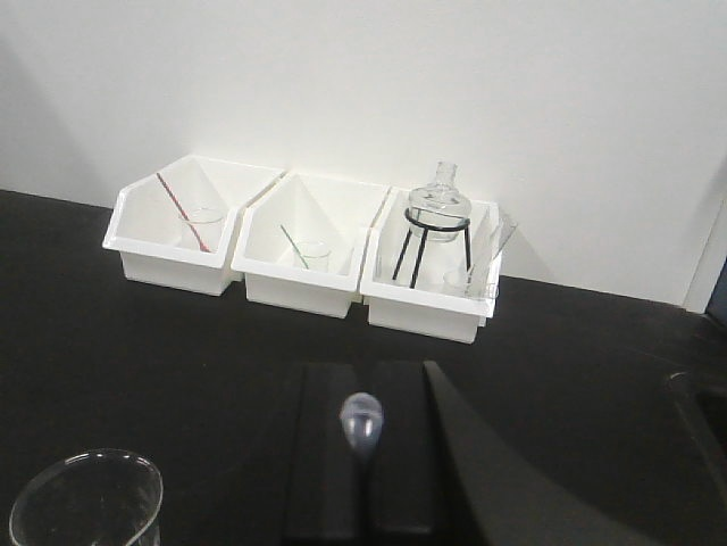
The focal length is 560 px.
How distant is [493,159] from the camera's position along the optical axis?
2.566 ft

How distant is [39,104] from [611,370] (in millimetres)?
896

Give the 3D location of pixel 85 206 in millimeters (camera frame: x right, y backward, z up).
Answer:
(-458, -933, 80)

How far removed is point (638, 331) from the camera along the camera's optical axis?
0.733 meters

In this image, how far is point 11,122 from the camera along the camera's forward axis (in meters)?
0.897

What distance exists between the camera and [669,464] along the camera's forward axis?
0.517m

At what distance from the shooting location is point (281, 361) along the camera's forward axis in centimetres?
60.0

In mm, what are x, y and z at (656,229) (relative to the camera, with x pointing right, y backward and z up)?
(403, -778, 35)

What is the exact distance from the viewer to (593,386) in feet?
2.021

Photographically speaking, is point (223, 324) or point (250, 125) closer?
point (223, 324)

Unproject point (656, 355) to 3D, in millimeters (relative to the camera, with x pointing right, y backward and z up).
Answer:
(355, -686, -122)

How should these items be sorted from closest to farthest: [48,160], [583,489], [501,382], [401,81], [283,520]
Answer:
[283,520] → [583,489] → [501,382] → [401,81] → [48,160]

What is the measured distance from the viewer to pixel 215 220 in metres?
0.739

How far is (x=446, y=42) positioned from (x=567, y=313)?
15.45 inches

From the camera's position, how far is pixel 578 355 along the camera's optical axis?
667 mm

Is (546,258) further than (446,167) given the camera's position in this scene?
Yes

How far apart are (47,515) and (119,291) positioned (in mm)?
411

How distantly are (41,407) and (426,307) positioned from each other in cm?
39.3

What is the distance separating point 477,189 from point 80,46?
0.614 m

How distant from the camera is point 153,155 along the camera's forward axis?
877 millimetres

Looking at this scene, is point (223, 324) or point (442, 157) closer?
point (223, 324)

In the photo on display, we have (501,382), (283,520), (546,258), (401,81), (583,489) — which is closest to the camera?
(283,520)

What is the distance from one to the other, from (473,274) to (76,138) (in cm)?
65.0
